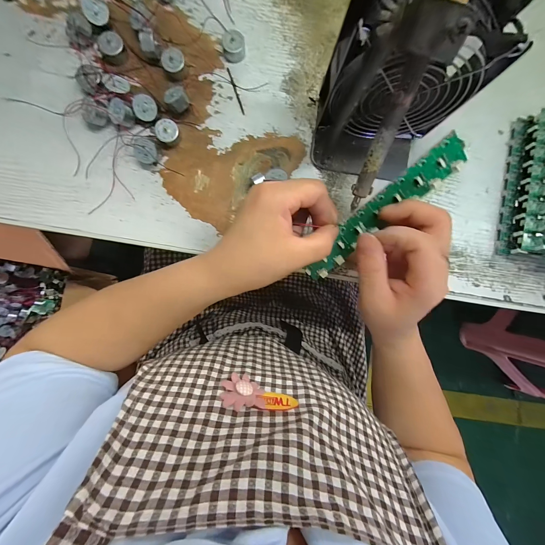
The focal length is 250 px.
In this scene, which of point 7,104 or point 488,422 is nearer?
point 7,104

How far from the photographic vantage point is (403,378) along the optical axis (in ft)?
0.866

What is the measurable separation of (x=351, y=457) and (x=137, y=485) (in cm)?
14.7

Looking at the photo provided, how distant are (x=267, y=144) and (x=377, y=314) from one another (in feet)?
0.695

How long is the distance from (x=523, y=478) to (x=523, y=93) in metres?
1.509

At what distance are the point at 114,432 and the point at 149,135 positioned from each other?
0.275 m

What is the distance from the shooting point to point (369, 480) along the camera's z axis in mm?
179

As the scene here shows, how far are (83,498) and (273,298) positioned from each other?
1.370 ft

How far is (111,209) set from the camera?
0.265 metres

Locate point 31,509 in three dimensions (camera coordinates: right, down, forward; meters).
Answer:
(-0.121, 0.119, 0.123)

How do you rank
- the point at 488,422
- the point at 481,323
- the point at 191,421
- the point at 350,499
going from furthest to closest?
the point at 488,422 > the point at 481,323 > the point at 191,421 > the point at 350,499

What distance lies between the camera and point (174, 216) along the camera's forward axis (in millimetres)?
266

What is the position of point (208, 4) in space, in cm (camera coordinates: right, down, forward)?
(-6.9, -29.0, 26.5)

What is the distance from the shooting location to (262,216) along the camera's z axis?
17.1cm

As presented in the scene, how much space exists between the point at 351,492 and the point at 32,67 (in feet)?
1.558

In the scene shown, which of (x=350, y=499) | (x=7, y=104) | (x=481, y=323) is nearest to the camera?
(x=350, y=499)

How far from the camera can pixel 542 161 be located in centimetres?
26.8

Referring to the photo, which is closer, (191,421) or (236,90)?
(191,421)

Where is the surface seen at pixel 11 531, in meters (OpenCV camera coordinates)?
(-0.122, 0.121, 0.115)

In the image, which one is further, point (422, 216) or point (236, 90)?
point (236, 90)

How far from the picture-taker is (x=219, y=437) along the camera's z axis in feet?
0.570

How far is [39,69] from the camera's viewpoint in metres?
0.255

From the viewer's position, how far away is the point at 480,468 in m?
1.125
